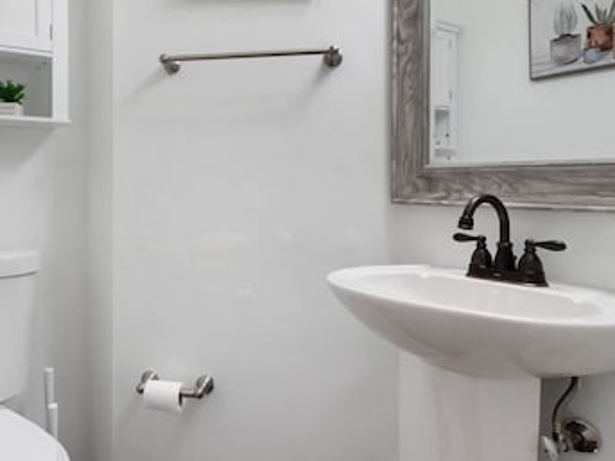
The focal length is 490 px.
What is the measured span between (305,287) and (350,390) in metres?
0.30

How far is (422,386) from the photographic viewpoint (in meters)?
1.23

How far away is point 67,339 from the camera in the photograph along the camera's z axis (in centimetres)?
167

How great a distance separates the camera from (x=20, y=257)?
1337 millimetres

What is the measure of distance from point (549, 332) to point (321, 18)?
99cm

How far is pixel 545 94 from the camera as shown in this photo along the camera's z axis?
1.17 metres

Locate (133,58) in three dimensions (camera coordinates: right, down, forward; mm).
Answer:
(-535, -528, 1406)

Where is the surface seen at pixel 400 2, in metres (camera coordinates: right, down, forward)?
(0.24, -0.62, 1.33)

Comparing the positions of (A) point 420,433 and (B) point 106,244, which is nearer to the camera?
(A) point 420,433

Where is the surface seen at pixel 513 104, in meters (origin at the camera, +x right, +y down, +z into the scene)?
(0.47, -0.30, 1.22)

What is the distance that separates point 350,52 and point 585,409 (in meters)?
0.99

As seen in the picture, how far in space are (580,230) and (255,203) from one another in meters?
0.77

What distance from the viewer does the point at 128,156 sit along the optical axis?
1432 mm

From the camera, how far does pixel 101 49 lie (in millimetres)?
1485

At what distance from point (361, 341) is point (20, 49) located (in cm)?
128

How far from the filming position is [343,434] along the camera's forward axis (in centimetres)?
147

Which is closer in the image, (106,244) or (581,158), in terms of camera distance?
(581,158)

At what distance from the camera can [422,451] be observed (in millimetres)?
1251

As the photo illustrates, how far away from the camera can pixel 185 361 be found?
4.86ft

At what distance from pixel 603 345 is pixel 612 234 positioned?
307 millimetres
